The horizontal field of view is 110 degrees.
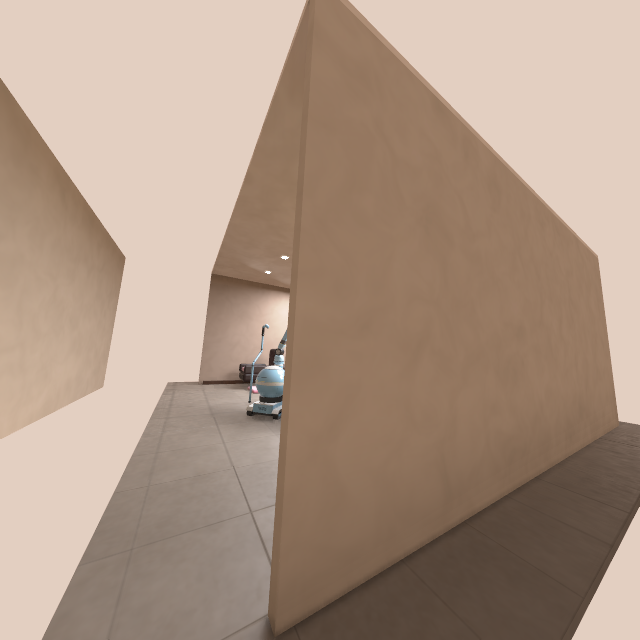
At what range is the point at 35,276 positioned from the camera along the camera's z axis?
2.502 meters

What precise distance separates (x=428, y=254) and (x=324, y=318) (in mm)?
970

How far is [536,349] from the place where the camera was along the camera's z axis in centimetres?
236.9

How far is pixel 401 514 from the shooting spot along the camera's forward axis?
1198mm

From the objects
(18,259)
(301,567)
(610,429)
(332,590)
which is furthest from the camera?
(610,429)

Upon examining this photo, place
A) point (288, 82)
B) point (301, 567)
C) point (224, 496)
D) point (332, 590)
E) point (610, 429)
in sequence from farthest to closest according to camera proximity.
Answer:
point (610, 429) > point (288, 82) > point (224, 496) > point (332, 590) > point (301, 567)

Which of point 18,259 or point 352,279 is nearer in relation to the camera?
point 352,279

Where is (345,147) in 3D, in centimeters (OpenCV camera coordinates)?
(14.0, -94.9, 124.0)

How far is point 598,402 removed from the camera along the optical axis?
3.430m

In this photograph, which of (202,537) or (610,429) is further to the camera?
(610,429)

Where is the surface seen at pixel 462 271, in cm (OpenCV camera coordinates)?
(110.7, -37.7, 175.1)

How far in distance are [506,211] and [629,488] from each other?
2707mm

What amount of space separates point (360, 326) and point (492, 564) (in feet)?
4.615

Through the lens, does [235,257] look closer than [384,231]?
No

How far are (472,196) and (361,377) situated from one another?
6.345 ft

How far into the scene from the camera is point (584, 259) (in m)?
3.830

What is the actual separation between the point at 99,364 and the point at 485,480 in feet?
21.705

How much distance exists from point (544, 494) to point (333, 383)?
218.4 cm

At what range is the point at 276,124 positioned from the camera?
208.2 centimetres

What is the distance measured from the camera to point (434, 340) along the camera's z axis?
148.7 centimetres

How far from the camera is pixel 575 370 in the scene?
2.991 m

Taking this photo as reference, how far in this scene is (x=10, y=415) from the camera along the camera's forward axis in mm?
2395

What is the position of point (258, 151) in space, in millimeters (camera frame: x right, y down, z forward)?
(-648, -1777, 2378)
